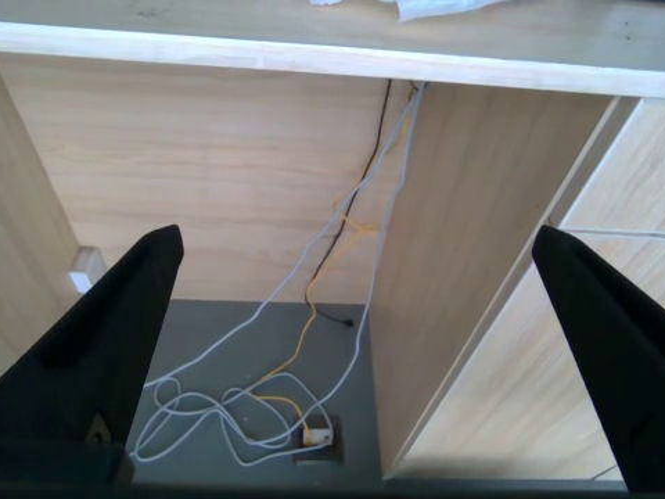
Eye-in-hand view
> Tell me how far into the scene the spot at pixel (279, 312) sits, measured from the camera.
127 centimeters
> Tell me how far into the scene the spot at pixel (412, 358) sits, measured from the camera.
84 centimeters
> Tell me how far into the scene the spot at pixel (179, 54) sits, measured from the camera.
28 centimeters
